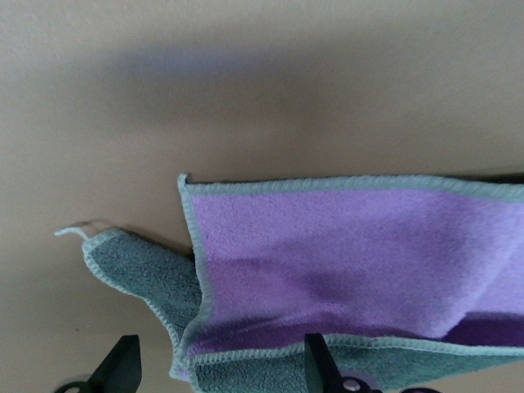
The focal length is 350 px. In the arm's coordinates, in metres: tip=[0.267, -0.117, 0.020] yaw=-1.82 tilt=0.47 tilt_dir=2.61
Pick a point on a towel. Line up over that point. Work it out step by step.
Towel: pixel (404, 267)
Spot straight below the gripper: (230, 311)
Offset right in the image ≈ 0.083 m
Offset up in the image ≈ 0.029 m
Image right, in the arm's axes = (cos(yaw), sin(yaw)) = (cos(-1.82), sin(-1.82)) = (-0.247, -0.969)
Image up, in the arm's axes = (-sin(yaw), cos(yaw)) = (0.969, -0.247)
Move = offset right × image right + offset up × image up = 0.083 × (-0.247, -0.969) + 0.029 × (0.969, -0.247) = (0.008, -0.088) m
Target = tip + move = (0.267, -0.117) + (0.008, -0.088) = (0.275, -0.205) m
Distance to move = √(0.008² + (-0.088)²) = 0.088 m
Already lined up (within 0.02 m)? 0.088 ≥ 0.02, so no
